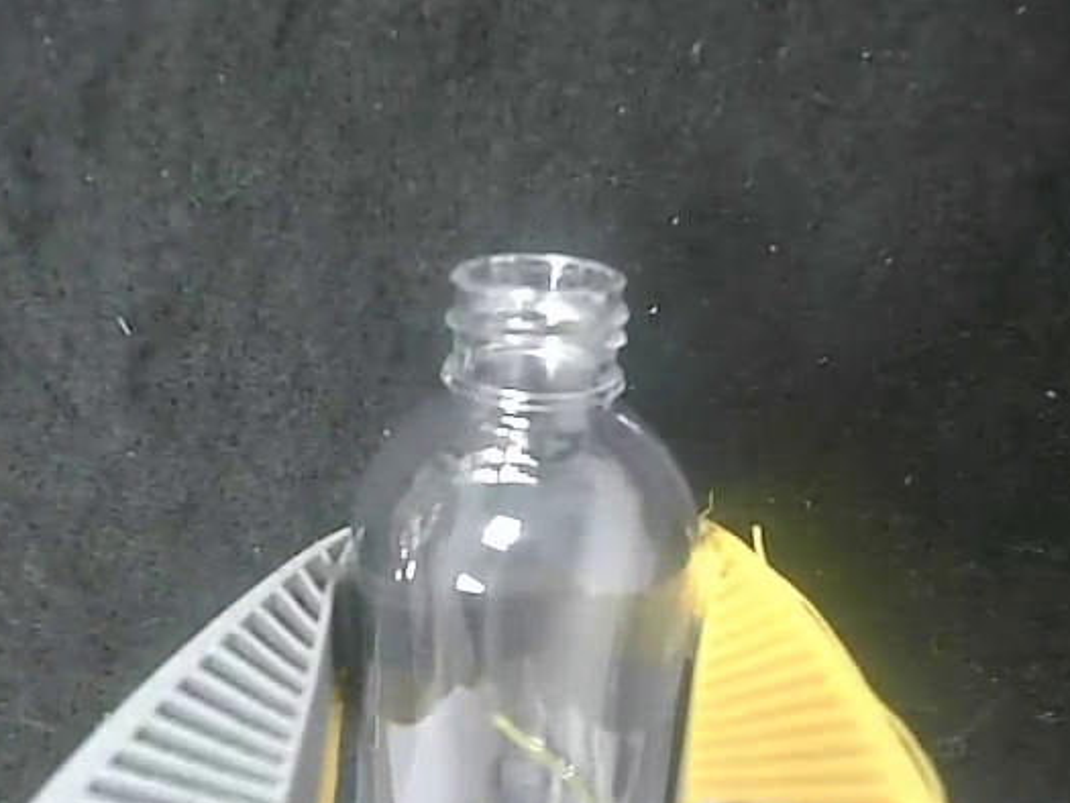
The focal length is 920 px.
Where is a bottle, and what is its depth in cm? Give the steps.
Pixel: (526, 518)
Edges: (349, 591), (683, 591)
Size in the image = 683 − 349 = 334 px
Physical size ≈ 4.0 cm
Depth = focal length × physical size / size in the image = 920 × 4.0 / 334 = 11.0 cm
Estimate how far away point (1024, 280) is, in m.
0.14
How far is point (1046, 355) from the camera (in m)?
0.14
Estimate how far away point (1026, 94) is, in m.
0.14
